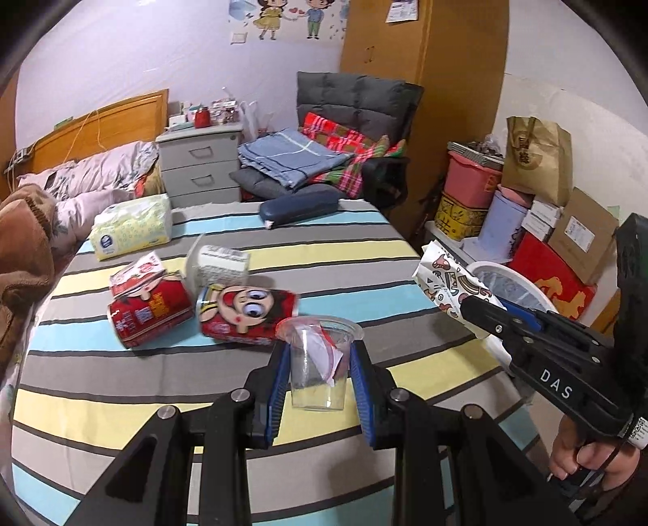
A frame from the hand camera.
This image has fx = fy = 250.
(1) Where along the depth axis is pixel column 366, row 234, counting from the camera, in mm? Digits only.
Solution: 385
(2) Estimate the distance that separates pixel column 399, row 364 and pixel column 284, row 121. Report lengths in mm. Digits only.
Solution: 1425
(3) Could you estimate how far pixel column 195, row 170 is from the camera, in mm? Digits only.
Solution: 917
